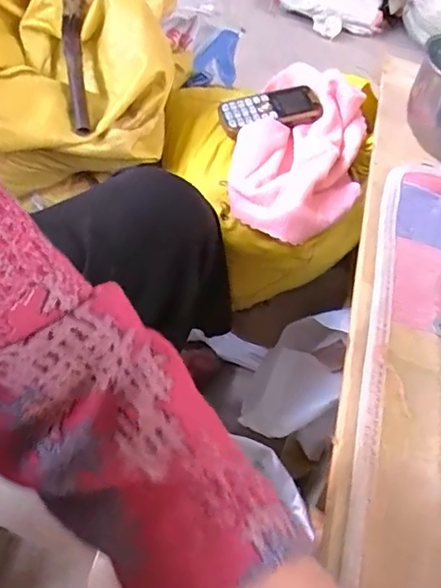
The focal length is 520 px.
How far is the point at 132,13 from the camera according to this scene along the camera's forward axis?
0.586 meters

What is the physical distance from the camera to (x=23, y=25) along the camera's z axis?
626 mm

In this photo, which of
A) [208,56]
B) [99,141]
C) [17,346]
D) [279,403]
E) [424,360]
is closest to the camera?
[17,346]

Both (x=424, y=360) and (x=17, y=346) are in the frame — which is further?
(x=424, y=360)

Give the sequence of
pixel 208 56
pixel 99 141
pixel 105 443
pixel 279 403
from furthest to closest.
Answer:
1. pixel 208 56
2. pixel 279 403
3. pixel 99 141
4. pixel 105 443

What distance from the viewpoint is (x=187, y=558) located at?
23.8cm

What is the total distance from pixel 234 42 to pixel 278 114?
373 millimetres

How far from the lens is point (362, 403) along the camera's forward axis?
0.367 meters

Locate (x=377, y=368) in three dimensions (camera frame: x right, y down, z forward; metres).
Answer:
(0.117, 0.055, 0.382)

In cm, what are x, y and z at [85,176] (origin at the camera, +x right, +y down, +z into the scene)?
(-16.9, -14.8, 67.0)

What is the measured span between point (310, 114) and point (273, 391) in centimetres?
36.4

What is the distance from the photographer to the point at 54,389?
10.24 inches

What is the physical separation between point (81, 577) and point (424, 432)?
0.571m

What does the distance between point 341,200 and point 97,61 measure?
1.106ft

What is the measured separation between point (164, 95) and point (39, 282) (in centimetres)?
44.1

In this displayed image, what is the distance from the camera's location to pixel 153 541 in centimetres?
24.3

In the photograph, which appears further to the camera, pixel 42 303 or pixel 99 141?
pixel 99 141

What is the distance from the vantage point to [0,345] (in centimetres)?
23.4

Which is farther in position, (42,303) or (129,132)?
(129,132)

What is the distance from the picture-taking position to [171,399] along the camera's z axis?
0.272m

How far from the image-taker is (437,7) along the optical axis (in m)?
1.950

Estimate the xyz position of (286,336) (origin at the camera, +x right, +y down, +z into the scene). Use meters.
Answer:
(0.090, 0.057, 0.707)

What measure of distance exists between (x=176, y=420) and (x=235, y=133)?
45.3 cm
